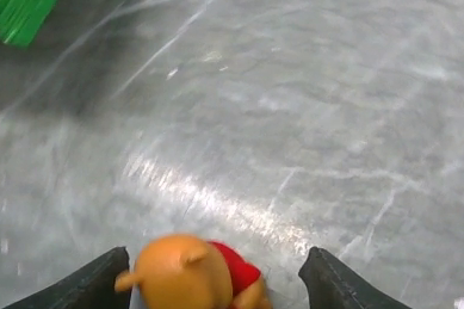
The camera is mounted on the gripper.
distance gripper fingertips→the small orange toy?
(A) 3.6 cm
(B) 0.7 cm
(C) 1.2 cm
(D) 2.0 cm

A

